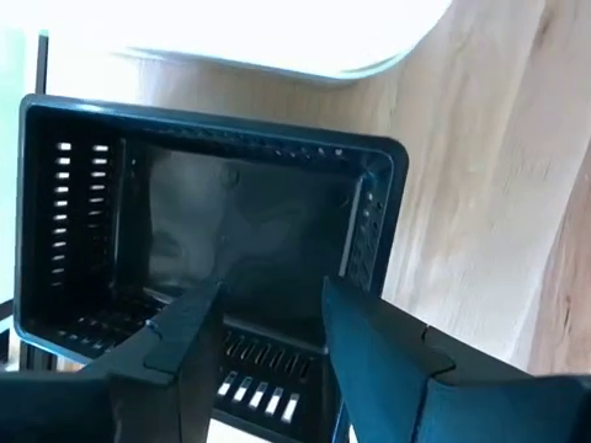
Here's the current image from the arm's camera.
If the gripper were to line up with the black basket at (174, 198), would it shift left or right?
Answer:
left
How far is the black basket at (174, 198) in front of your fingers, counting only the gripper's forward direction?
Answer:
12.5 cm
